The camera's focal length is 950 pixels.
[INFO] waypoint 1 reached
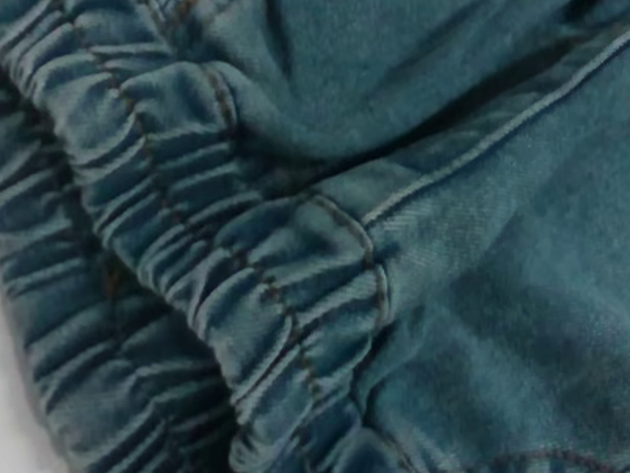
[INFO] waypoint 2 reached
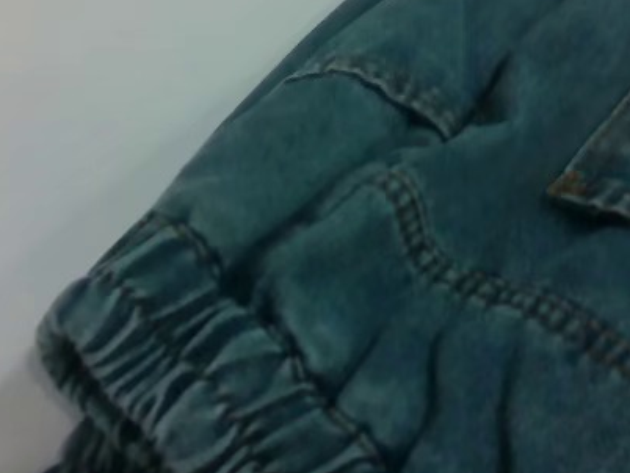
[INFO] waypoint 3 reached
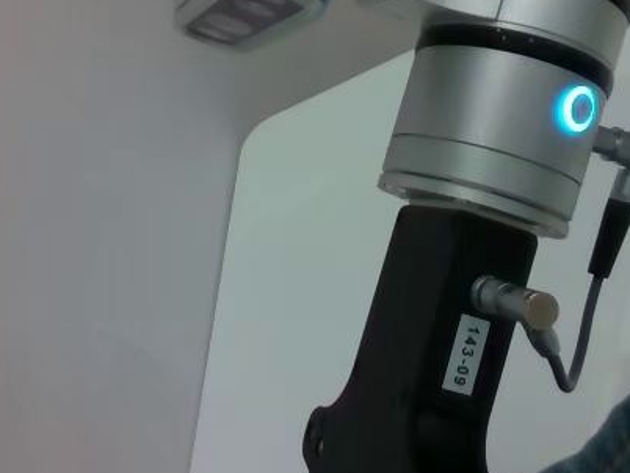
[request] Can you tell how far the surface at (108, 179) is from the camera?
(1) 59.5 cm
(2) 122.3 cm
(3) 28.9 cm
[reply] 1
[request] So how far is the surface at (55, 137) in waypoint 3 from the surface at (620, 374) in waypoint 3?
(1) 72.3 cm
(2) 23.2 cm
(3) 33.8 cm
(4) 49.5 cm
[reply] 3
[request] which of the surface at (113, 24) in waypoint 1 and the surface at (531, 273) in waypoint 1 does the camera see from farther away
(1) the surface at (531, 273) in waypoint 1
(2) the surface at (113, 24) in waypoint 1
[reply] 1
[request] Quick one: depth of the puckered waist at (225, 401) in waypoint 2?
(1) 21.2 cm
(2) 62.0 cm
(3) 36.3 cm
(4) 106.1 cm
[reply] 1
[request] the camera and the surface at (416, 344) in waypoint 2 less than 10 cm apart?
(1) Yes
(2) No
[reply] 2
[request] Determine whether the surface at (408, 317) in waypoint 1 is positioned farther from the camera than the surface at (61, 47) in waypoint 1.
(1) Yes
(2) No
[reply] 1
